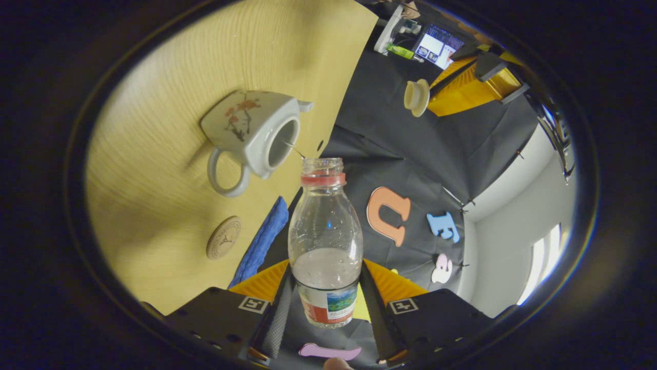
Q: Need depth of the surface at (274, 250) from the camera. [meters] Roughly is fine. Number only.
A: 0.60
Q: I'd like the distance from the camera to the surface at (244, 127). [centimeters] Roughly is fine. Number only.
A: 11
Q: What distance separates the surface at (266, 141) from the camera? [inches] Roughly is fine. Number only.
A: 5
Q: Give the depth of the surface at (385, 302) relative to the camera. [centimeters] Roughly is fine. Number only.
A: 7
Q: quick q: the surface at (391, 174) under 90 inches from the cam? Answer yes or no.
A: Yes
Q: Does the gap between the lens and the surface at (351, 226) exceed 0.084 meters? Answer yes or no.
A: Yes
